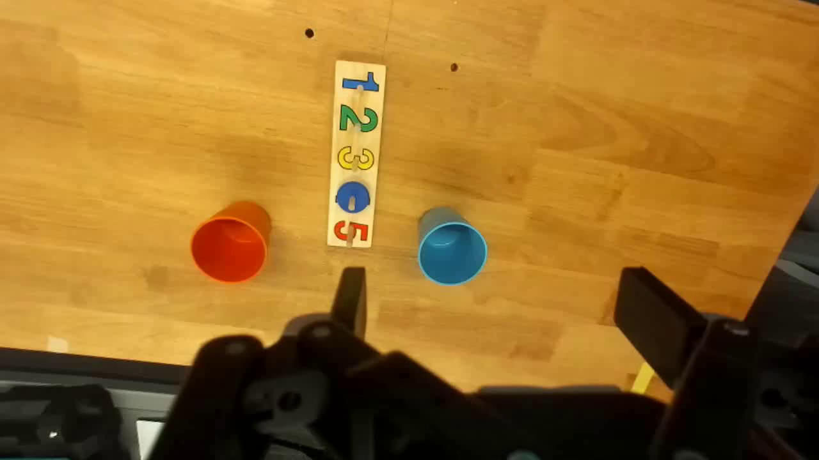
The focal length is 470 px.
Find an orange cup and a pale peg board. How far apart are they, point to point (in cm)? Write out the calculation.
Orange cup: pixel (228, 241), depth ≈ 56.0 cm
Pale peg board: pixel (362, 99), depth ≈ 52.5 cm
Gap in the image plane ≈ 22.8 cm
Depth gap = 56.0 - 52.5 = 3.5 cm
Distance = √(gap in the image plane² + depth gap²) = √(22.8² + 3.5²) = 23.1 cm
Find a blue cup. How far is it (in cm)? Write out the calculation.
Pixel: (450, 240)
Edges: (452, 209), (452, 285)
Size in the image = 285 - 209 = 76 px
Actual size ≈ 9.1 cm
Depth = focal length · actual size / size in the image = 470 · 9.1 / 76 = 56.3 cm
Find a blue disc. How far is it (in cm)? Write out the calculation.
Pixel: (350, 190)
Edges: (341, 185), (364, 208)
Size in the image = √((364 - 341)² + (208 - 185)²) = 33 px
Actual size ≈ 3.8 cm
Depth = focal length · actual size / size in the image = 470 · 3.8 / 33 = 54.1 cm
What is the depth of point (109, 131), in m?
0.518
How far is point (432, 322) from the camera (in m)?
0.645
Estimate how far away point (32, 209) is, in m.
0.544
